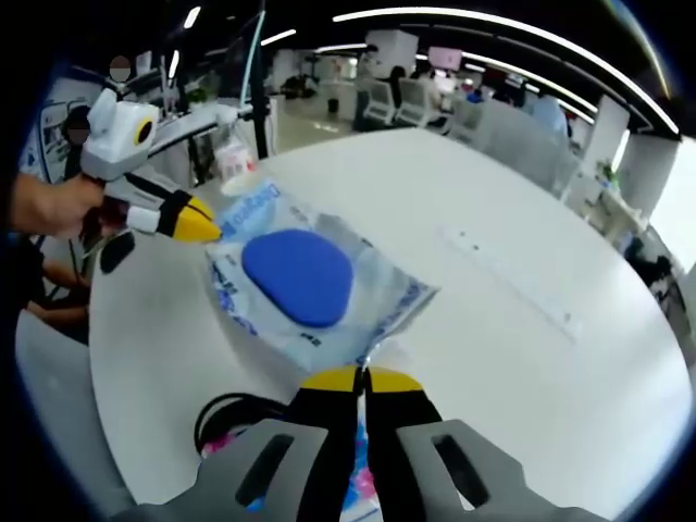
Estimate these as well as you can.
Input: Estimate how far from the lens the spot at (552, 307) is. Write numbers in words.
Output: twenty-six centimetres
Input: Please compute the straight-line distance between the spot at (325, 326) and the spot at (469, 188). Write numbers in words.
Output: forty-eight centimetres
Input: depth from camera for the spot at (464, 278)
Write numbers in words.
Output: twenty-eight centimetres
